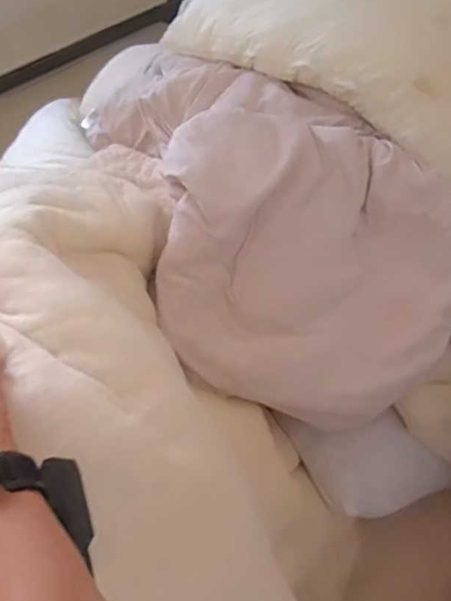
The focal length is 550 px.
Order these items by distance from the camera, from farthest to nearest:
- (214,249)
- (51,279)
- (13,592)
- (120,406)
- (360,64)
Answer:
(360,64) → (214,249) → (51,279) → (120,406) → (13,592)

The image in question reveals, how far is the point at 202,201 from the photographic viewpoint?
0.753 metres

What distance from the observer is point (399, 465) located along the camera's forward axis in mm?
909

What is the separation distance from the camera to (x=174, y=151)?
77.9cm

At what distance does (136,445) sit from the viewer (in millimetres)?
535

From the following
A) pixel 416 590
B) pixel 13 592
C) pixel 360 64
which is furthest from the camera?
pixel 416 590

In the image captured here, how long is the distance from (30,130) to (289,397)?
74.3 centimetres

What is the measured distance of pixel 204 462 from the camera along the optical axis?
22.55 inches

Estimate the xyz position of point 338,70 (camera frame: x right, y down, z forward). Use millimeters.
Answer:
(180, -365, 828)

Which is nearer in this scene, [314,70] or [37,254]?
[37,254]

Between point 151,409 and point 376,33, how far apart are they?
0.684 m

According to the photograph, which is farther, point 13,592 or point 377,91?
point 377,91

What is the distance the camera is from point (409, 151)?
84.1cm

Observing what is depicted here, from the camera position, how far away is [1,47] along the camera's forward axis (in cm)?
204.0

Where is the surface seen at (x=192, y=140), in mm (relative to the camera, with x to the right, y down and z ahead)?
(-49, -239, 792)

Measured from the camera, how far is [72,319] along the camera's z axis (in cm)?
59.7

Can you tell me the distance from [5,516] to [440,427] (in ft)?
2.284

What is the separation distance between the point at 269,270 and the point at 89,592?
0.564 meters

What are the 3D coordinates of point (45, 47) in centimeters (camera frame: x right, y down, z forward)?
(-71.9, -100.8, 209.3)

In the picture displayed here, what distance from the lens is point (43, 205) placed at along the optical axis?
28.00 inches

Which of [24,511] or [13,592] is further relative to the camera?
[24,511]

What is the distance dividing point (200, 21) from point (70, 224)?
0.508 meters

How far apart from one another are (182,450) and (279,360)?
291mm
